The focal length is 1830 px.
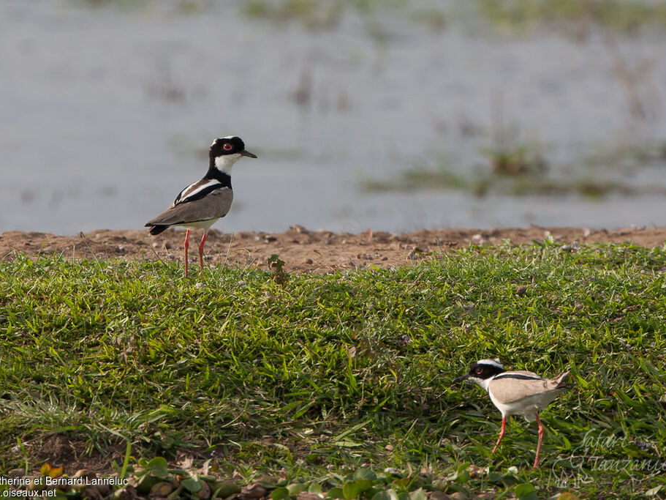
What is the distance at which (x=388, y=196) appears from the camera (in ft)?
91.2

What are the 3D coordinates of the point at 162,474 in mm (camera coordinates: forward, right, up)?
(8617, -801, -1056)

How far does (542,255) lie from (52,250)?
3.85m

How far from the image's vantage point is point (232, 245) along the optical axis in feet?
52.3

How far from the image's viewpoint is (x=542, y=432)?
30.3 feet

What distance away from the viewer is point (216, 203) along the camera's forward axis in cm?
1286

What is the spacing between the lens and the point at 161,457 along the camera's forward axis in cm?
876

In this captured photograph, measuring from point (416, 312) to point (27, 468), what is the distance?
340cm

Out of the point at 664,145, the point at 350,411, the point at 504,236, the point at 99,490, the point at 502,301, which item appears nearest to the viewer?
the point at 99,490

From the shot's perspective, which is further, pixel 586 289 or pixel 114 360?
pixel 586 289

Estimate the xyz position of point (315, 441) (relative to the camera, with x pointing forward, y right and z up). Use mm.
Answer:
(9603, -92, -1001)

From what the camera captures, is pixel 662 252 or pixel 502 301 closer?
pixel 502 301

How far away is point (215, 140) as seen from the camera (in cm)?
1386

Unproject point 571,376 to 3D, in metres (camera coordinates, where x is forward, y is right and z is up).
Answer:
(10.34, 1.35, -0.72)

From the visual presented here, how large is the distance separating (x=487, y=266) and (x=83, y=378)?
4.03 meters

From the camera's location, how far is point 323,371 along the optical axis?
33.6 ft

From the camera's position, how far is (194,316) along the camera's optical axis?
11.0 m

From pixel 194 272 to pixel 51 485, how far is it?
15.3 feet

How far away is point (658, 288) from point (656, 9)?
40.4 m

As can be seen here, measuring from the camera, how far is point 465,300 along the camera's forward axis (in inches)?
468

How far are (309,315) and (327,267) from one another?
2462 mm

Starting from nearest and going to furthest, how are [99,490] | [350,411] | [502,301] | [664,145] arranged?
[99,490], [350,411], [502,301], [664,145]

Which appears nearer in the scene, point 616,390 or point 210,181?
point 616,390
